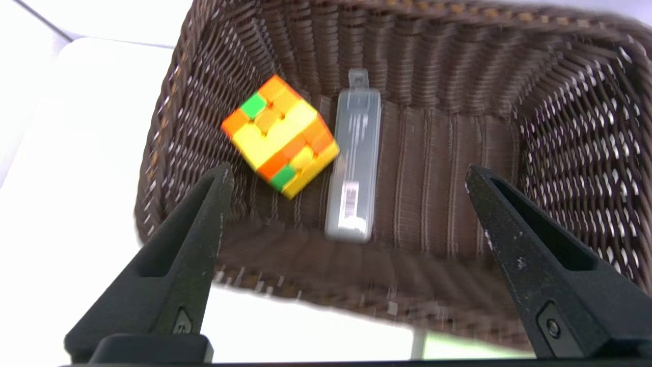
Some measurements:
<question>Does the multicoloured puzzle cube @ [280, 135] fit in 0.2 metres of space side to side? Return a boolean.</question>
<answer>True</answer>
